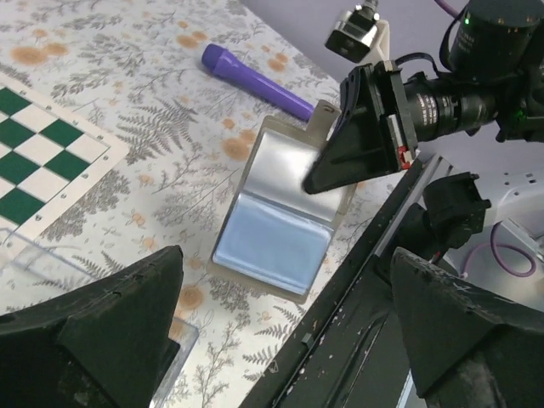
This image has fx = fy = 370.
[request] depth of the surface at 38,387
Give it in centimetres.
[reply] The depth is 6.6 centimetres.
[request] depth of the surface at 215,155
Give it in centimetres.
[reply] The depth is 55.3 centimetres.
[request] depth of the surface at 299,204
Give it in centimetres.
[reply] The depth is 33.6 centimetres.
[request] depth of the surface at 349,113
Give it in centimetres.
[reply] The depth is 32.5 centimetres.
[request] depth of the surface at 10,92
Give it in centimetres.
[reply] The depth is 47.9 centimetres.
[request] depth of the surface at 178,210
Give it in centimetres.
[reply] The depth is 47.3 centimetres.
